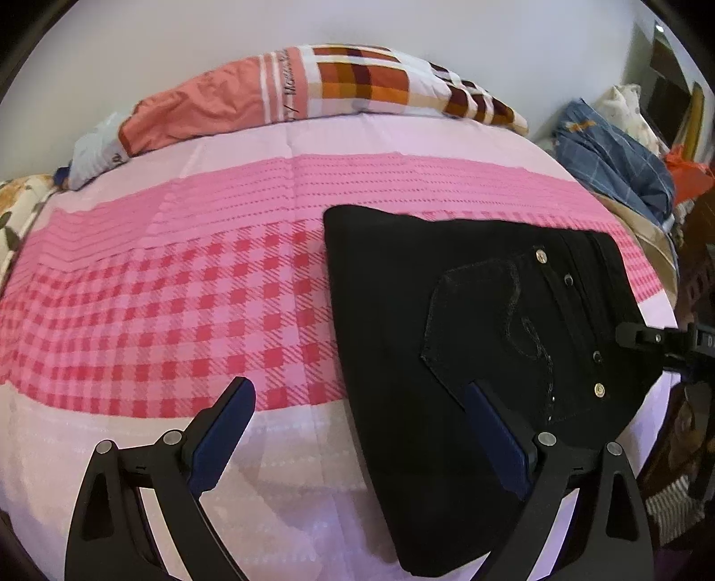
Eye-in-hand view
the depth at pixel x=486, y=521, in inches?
3.9 inches

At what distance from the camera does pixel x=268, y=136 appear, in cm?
35.6 centimeters

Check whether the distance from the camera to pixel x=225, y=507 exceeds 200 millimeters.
no

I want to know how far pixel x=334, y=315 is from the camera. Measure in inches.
6.9 inches

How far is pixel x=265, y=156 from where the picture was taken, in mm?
318 millimeters

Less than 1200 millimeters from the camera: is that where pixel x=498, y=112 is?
yes

